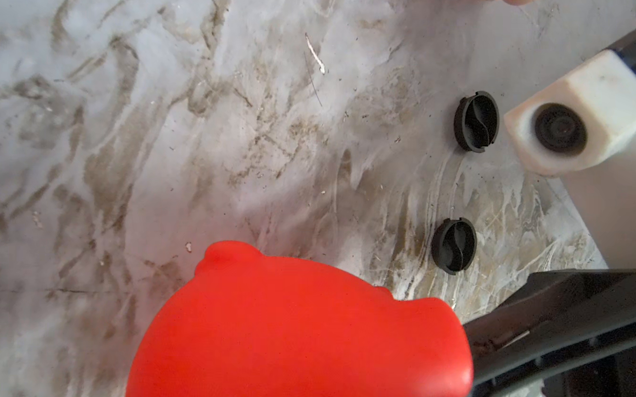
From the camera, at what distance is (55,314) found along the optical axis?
11.3 centimetres

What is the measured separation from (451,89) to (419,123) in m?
0.033

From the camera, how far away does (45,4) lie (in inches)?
4.53

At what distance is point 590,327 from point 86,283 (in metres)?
0.177

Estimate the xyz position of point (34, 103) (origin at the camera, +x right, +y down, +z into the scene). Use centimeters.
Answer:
(-10.7, -3.4, 11.2)

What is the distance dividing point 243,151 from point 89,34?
7.3 cm

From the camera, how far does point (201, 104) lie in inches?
5.67

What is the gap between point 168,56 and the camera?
5.40 inches

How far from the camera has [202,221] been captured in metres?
0.144

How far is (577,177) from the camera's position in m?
0.145

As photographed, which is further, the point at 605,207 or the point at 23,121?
the point at 605,207

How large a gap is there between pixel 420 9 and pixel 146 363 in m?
0.220

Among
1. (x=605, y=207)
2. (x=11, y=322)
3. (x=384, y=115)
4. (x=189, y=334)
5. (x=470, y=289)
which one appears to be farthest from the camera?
(x=470, y=289)

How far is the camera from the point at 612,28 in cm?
31.8

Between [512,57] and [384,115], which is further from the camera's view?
[512,57]

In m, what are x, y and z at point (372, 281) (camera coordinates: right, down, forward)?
(0.032, 0.049, 0.197)

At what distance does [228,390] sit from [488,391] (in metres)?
0.080

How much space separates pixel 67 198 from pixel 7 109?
0.113 ft

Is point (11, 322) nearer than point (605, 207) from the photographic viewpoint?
Yes

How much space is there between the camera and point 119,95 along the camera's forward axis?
0.417ft

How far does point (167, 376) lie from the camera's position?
7.2 cm

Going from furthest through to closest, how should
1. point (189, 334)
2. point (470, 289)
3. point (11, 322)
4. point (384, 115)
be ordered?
point (470, 289) > point (384, 115) > point (11, 322) > point (189, 334)

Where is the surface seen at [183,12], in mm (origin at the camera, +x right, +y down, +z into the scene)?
(-59, -74, 140)
